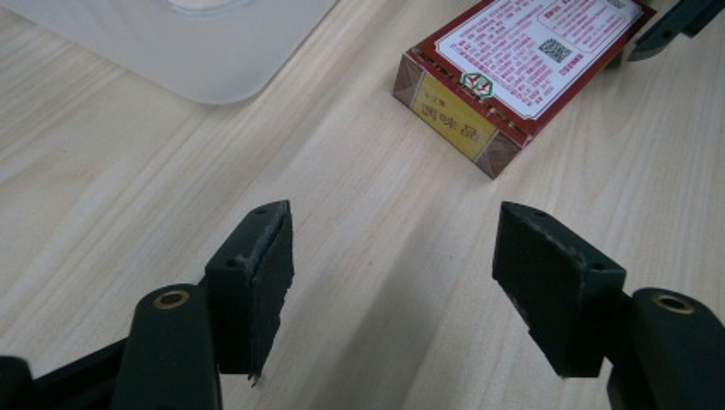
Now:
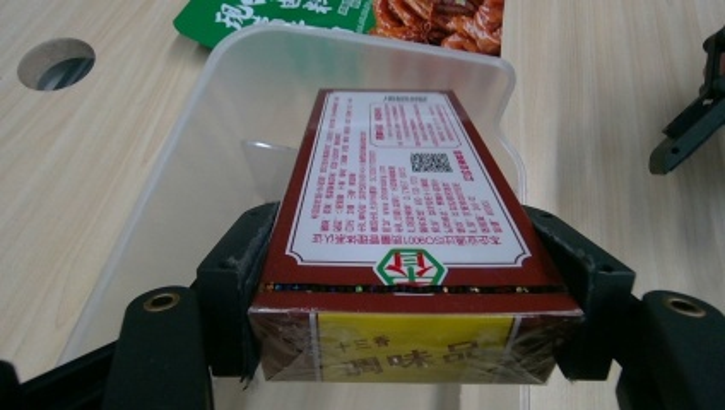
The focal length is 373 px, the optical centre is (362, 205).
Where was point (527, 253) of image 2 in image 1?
on the gripper
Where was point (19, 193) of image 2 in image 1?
out of view
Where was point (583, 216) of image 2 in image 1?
out of view
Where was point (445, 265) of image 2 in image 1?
moved
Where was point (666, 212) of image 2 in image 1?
out of view
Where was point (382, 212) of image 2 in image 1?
moved
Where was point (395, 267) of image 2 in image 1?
moved
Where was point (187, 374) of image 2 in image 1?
on the gripper
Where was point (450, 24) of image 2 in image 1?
out of view
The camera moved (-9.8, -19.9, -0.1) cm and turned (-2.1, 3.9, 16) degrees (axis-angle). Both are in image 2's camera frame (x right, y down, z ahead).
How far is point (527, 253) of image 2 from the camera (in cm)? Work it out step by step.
Same point in image 1: it moves with the camera, so can't triangulate
Depth: about 7.9 cm
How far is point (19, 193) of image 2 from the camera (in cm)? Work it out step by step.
Same point in image 1: out of view, so can't triangulate
Depth: about 21.8 cm
